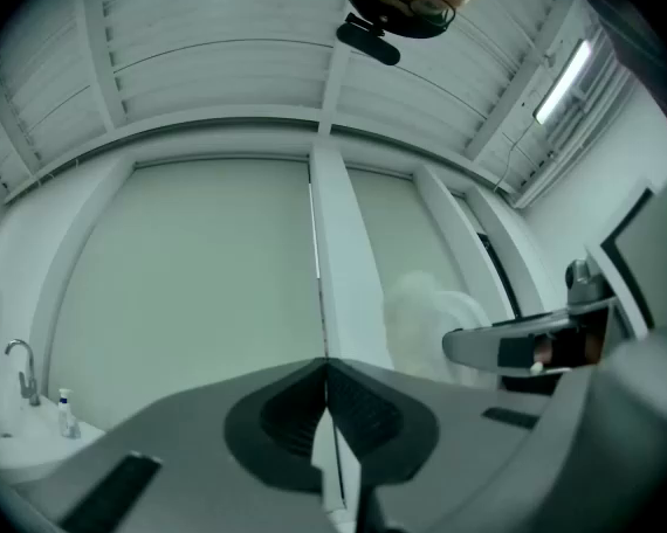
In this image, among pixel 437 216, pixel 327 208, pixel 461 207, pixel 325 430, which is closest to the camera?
pixel 325 430

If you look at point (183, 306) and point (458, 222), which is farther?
point (458, 222)

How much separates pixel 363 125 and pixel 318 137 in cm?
48.4

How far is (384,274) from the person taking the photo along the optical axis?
985 mm

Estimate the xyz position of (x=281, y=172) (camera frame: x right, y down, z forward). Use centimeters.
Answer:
(-40.9, -75.2, 128.0)

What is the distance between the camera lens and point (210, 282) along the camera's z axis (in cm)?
70.9

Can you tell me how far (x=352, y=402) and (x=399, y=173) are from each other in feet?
7.058

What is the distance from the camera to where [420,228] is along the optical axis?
134.1 cm

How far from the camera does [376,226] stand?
120.0 cm

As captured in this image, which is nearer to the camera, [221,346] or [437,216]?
[221,346]

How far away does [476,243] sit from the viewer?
113.4 cm

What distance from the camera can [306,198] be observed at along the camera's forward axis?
1169 millimetres

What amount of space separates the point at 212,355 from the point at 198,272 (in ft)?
1.296

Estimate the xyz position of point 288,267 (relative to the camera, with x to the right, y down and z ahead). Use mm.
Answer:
(-222, 2, 854)

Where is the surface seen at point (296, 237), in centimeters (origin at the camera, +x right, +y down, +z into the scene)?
(-20.5, -16.1, 96.4)

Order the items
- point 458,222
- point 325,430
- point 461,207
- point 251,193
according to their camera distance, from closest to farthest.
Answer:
point 325,430, point 251,193, point 458,222, point 461,207

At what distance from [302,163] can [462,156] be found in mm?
2059

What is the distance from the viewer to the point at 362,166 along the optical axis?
1.628 meters

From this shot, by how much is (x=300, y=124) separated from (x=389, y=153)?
93.5 centimetres

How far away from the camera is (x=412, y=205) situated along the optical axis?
59.57 inches

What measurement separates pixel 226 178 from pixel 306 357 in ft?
4.305

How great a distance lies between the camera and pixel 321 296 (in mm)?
811
